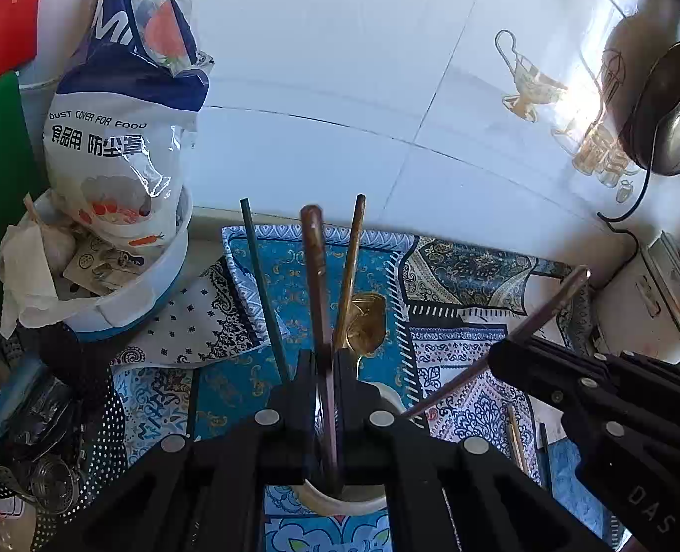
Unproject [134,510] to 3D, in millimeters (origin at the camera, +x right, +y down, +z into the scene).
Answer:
(-46, 54, 41)

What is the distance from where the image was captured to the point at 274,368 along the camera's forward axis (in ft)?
0.908

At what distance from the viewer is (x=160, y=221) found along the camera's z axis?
19.7 cm

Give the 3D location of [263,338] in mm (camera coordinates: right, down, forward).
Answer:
(-76, 62, 292)

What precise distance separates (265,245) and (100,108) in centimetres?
24.3

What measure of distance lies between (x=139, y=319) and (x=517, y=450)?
41.8cm

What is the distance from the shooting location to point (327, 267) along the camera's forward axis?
373 millimetres

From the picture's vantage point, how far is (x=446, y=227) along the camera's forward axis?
1.231 ft

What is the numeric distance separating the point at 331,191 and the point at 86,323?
27.1 centimetres

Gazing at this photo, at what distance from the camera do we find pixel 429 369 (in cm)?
32.3

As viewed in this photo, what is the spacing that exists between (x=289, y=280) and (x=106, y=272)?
0.201m

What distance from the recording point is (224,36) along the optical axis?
0.601ft

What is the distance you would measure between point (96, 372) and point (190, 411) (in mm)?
91

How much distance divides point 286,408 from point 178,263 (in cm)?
20.8

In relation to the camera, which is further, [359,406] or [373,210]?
[373,210]

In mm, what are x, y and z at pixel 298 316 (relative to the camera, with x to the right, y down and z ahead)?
(-45, 43, 321)

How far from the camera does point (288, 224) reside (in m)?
0.343

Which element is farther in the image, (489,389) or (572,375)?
(489,389)

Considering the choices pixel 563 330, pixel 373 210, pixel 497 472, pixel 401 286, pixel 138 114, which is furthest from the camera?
pixel 563 330

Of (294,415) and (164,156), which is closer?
(294,415)

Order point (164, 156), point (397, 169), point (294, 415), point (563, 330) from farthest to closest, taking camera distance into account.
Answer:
point (563, 330)
point (397, 169)
point (164, 156)
point (294, 415)

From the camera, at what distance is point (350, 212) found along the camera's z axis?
350 mm

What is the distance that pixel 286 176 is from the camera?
1.000 feet
